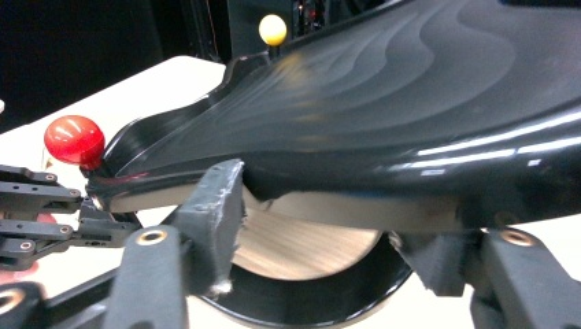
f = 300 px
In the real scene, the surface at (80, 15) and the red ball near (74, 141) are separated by 116.0 cm, point to point.
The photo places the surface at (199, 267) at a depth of 7.1 cm.
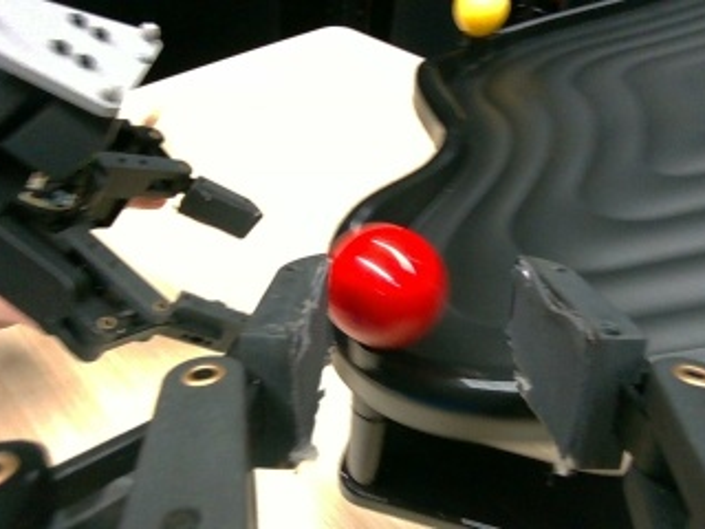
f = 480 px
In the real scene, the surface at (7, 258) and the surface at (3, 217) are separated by 1.5 cm, point to point.
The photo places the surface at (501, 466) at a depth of 21.9 cm.
